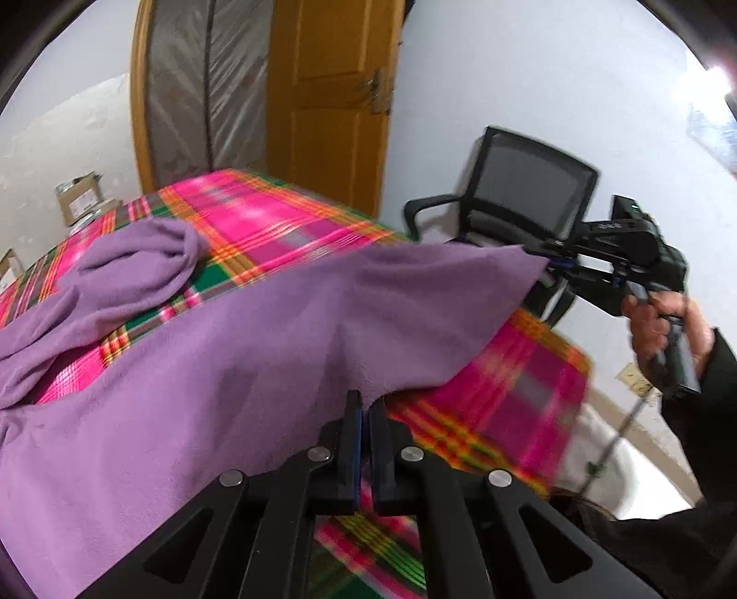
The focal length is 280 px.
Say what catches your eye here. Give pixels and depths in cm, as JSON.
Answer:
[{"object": "purple garment", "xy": [259, 350], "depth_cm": 14.4}, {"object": "orange door", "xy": [331, 92], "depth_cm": 89.2}, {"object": "pink plaid tablecloth", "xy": [286, 221], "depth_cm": 33.0}]

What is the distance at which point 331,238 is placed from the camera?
0.303 metres

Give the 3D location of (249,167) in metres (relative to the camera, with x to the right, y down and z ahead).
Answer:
(-0.755, -1.002, 1.520)

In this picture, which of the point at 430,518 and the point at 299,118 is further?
the point at 299,118

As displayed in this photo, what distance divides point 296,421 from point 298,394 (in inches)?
0.55

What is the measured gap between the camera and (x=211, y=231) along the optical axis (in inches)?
12.16

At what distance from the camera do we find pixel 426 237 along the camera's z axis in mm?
1238

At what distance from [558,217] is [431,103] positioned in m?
0.651

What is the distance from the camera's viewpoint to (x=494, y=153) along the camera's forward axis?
77.9cm

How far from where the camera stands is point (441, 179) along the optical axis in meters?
1.027

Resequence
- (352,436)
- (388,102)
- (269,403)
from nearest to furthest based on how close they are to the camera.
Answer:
(352,436) < (269,403) < (388,102)

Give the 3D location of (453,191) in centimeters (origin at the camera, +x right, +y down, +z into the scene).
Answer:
(35.4, -53.1, 102.2)

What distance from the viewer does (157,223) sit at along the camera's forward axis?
0.244 m

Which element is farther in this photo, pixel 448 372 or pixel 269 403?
pixel 448 372

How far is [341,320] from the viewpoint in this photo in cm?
16.8

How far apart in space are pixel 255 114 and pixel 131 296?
5.768ft

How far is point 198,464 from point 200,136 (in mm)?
1777

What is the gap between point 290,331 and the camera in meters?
0.156
